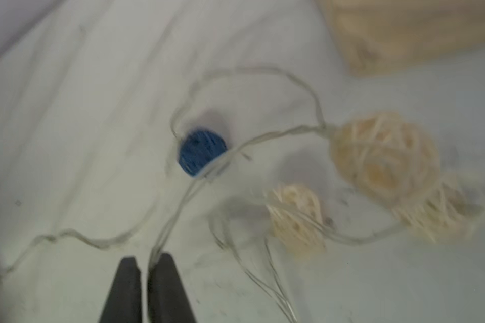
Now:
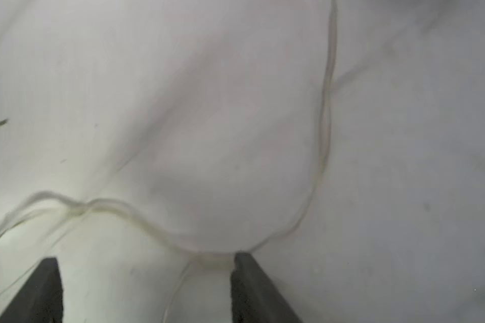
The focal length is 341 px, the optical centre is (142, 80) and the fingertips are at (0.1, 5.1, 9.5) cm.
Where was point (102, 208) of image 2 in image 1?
[65, 234]
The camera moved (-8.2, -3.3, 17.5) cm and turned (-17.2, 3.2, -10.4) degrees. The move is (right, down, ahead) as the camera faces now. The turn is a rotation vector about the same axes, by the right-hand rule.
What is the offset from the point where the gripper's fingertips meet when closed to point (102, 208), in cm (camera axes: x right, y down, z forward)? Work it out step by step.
In image 1: (65, 234)
Lens distortion: small, but non-square pixels can throw off triangulation
Depth: about 12.9 cm
Right of the camera: about -1.5 cm
Down from the camera: about 4.5 cm
Offset = (right, down, depth) - fingertips = (-1.5, 4.5, 12.9) - (0.1, 5.1, 9.5) = (-1.6, -0.6, 3.4) cm
Between the fingers? no
